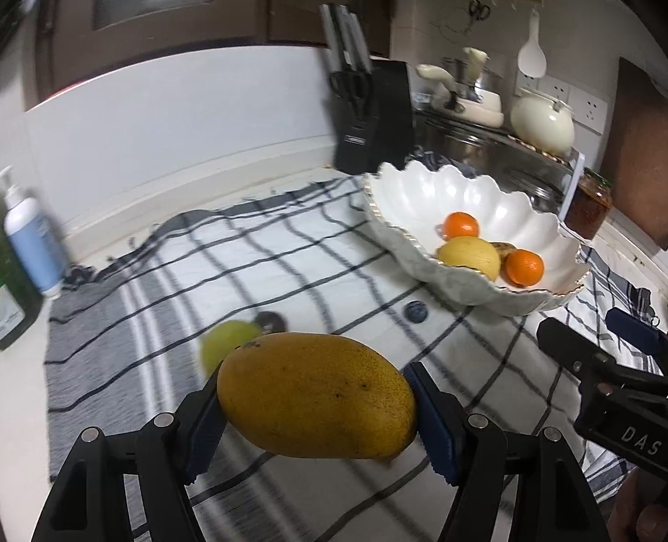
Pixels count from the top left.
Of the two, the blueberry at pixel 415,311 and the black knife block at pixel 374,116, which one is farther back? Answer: The black knife block.
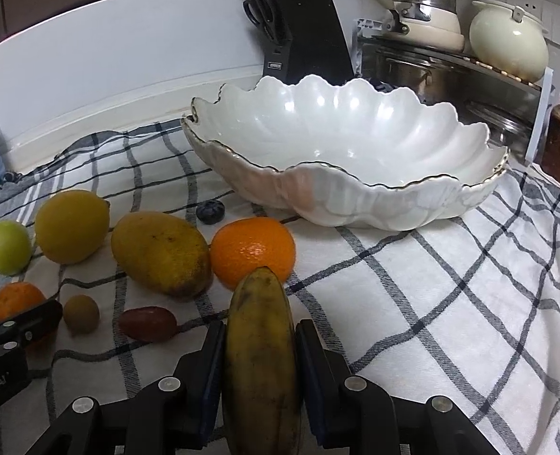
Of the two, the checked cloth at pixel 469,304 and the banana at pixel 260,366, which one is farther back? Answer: The checked cloth.
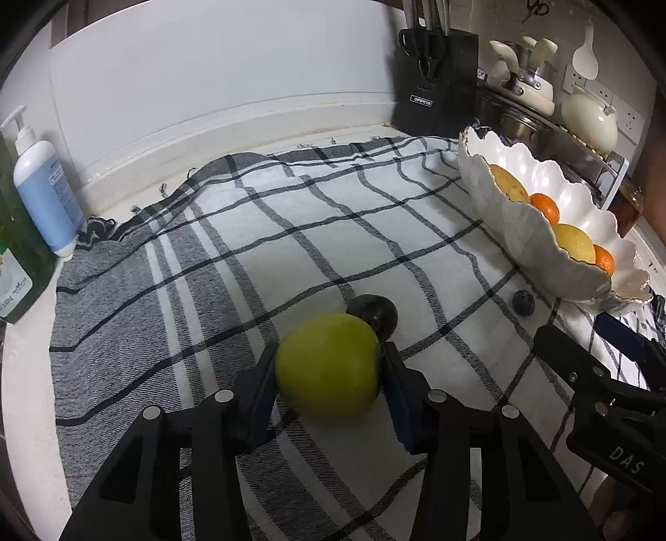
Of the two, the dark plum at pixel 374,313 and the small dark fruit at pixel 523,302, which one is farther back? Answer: The small dark fruit.
